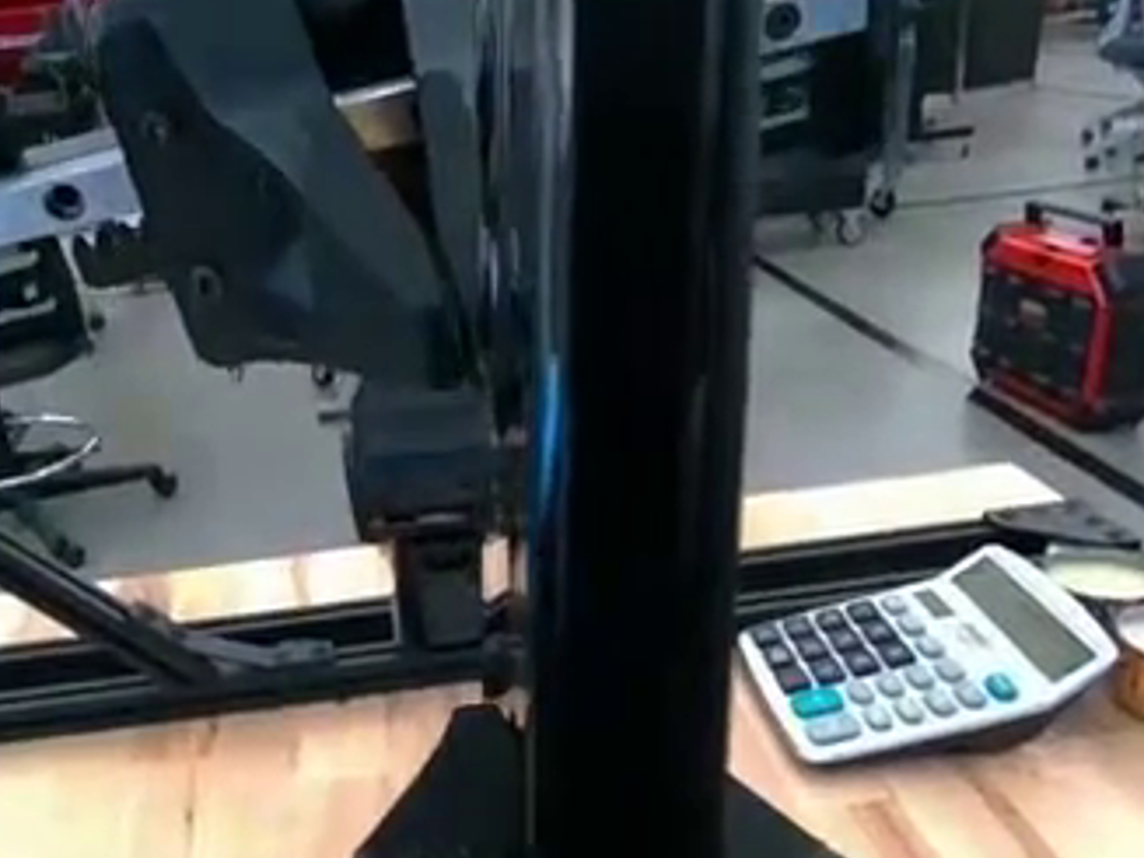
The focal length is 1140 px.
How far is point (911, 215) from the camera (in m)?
4.49
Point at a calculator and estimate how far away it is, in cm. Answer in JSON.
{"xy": [935, 663], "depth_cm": 52.3}
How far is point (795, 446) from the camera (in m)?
2.58
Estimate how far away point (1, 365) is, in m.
0.20
